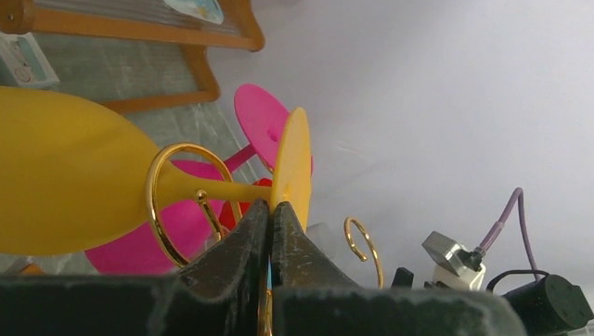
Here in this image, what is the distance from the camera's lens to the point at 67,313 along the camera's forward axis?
0.032 metres

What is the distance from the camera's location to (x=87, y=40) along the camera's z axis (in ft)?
1.934

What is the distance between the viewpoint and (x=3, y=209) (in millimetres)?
156

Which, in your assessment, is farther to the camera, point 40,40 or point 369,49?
point 369,49

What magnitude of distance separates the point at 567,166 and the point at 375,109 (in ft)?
1.214

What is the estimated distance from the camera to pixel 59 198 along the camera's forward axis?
0.159m

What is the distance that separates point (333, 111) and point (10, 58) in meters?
0.568

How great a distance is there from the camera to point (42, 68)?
445 millimetres

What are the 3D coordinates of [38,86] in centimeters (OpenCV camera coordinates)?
(-28.7, -9.0, 43.3)

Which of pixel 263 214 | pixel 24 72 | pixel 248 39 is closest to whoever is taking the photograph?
pixel 263 214

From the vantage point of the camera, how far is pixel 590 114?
70.9cm

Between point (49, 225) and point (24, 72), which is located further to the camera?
point (24, 72)

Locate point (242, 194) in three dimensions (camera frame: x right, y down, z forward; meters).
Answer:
(-0.022, 0.011, 0.164)

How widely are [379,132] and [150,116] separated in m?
0.444

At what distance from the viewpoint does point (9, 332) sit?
1.23 inches

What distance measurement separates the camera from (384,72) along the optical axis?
782 millimetres

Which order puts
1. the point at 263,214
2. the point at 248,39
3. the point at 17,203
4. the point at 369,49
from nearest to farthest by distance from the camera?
1. the point at 263,214
2. the point at 17,203
3. the point at 248,39
4. the point at 369,49

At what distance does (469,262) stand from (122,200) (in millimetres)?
387

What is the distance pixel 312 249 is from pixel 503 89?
0.759 m

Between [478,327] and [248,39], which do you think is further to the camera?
[248,39]

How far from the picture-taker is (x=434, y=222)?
85.5cm

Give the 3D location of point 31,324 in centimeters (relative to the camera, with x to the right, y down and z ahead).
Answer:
(-2.1, 1.3, 3.2)

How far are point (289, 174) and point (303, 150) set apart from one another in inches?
1.09
